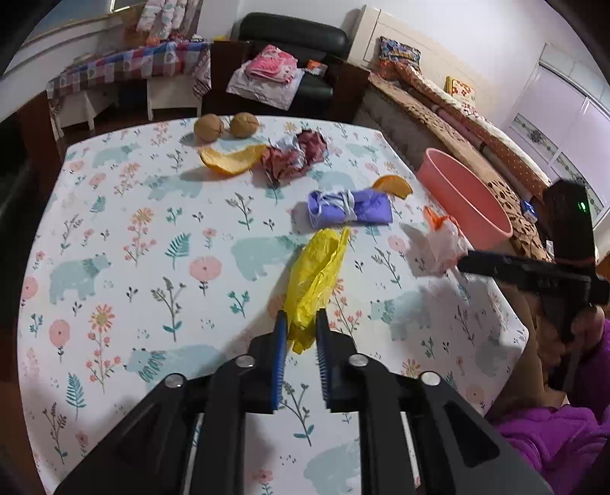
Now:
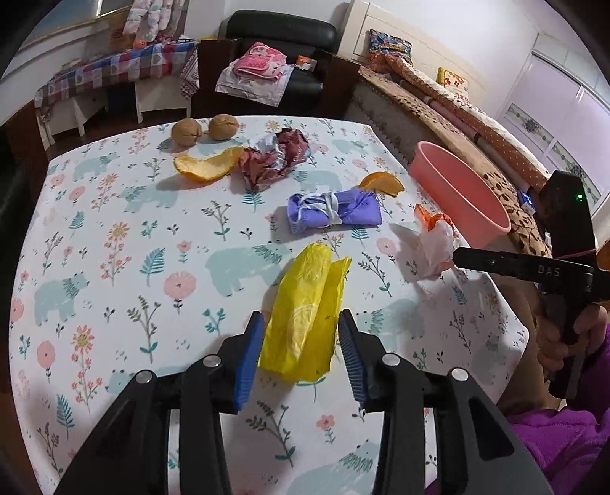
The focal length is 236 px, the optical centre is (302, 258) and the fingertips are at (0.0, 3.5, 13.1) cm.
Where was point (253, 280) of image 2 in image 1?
[276, 266]
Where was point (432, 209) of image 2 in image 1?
[439, 212]
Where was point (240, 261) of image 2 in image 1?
[264, 249]
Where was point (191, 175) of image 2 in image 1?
[216, 168]
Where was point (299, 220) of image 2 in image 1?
[319, 214]
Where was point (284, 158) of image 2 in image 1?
[305, 157]
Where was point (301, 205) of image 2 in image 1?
[321, 201]
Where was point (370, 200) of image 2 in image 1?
[383, 200]
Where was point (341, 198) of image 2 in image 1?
[357, 197]
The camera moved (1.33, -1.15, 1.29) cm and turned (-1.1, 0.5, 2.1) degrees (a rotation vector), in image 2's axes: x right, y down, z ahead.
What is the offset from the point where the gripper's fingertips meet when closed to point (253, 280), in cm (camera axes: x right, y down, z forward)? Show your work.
In image 1: (276, 266)
Lens distortion: small
Without the rotation = (276, 266) rotated by (1.1, -0.5, -2.1) degrees = (274, 262)
Shift in x = 274 − 253 = 21 px
Pixels from centre = 274 − 302 = -28 px
Depth = (focal length × move right − pixels from centre × move ahead) / shift = (236 × 1.33 − (-28) × 1.29) / 21 = (313.88 − (-36.12)) / 21 = 350 / 21 = 16.7 cm
Right of the camera = (x − centre x) × depth / focal length = (253 − 302) × 16.7 / 236 = -3.5 cm
Down from the camera = (y − centre y) × depth / focal length = (280 − 258) × 16.7 / 236 = 1.6 cm
Offset = (right, down, depth) − fingertips = (-3.5, 1.6, 16.7) − (0.0, 3.5, 13.1) = (-3.5, -1.9, 3.6) cm
Between the fingers? no
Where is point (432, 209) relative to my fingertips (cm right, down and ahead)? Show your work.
In image 1: (439, 212)
Lens distortion: too large to triangulate
Depth ≈ 27.5 cm
Right of the camera ≈ 17.2 cm
Down from the camera ≈ -6.5 cm
Offset = (right, down, depth) − fingertips = (17.2, -6.5, 27.5) − (0.0, 3.5, 13.1) = (17.2, -10.0, 14.4) cm
Between the fingers? no
